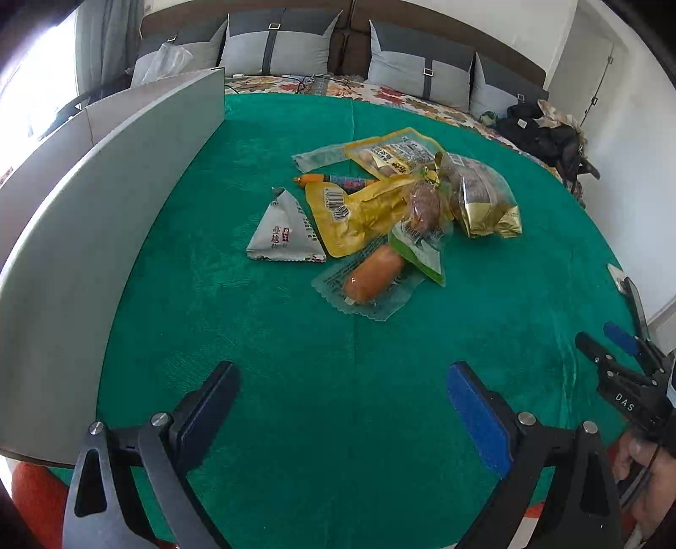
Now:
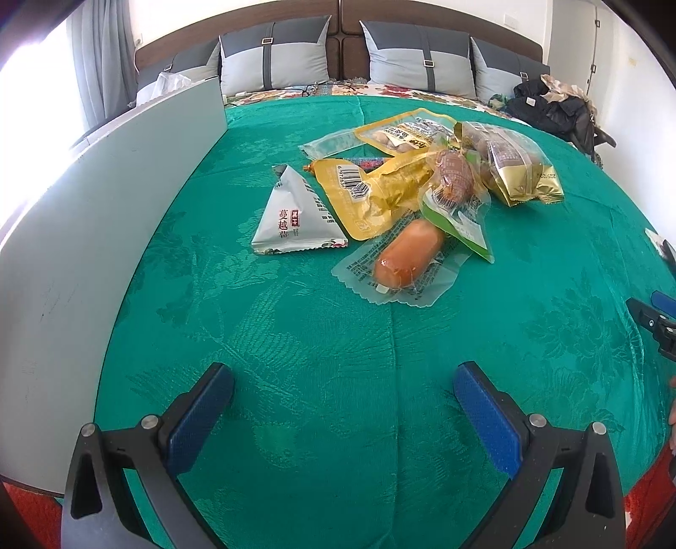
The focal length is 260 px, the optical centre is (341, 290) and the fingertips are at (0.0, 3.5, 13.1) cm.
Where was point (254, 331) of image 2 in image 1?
[245, 326]
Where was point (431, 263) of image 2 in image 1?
[391, 284]
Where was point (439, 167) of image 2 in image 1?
[412, 199]
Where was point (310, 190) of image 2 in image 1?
[300, 212]
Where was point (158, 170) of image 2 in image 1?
[161, 164]
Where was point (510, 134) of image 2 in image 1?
[485, 170]
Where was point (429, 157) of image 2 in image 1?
[406, 187]
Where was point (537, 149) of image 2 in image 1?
[506, 188]
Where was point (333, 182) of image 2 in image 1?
[320, 203]
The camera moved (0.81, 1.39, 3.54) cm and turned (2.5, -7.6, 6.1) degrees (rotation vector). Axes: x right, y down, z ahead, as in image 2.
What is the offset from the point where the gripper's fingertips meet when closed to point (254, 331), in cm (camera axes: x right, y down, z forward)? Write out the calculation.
Same point in image 1: (245, 326)
Lens distortion: small
Corrected for the turn = (245, 326) rotated by (-2.5, 7.6, -6.1) degrees = (287, 344)
Shift in x = 287 - 254 = 33 px
Pixels from centre = 287 - 341 = -54 px
Depth = (focal length * move right - pixels from centre * move ahead) / shift = (260 * 0.81 - (-54) * 3.54) / 33 = (210.6 - (-191.16)) / 33 = 401.76 / 33 = 12.2 cm
Right of the camera: about -4.3 cm
Down from the camera: about 2.0 cm
From the fingertips = (right, down, depth) - fingertips = (-4.3, 2.0, 12.2) - (0.0, 3.5, 13.1) = (-4.3, -1.5, -0.9) cm
Between the fingers? maybe
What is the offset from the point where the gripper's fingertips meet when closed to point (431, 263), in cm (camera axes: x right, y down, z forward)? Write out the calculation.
Same point in image 1: (391, 284)
Lens distortion: small
Corrected for the turn = (391, 284) rotated by (-2.5, 7.6, -6.1) degrees = (427, 288)
Shift in y = 288 - 263 = 25 px
Pixels from centre = 288 - 290 = -2 px
Depth = (focal length * move down - pixels from centre * move ahead) / shift = (260 * 1.39 - (-2) * 3.54) / 25 = (361.4 - (-7.08)) / 25 = 368.48 / 25 = 14.7 cm
Right of the camera: about 5.3 cm
Down from the camera: about -1.6 cm
From the fingertips = (right, down, depth) - fingertips = (5.3, -1.6, 14.7) - (0.0, 3.5, 13.1) = (5.3, -5.1, 1.6) cm
Between the fingers? no
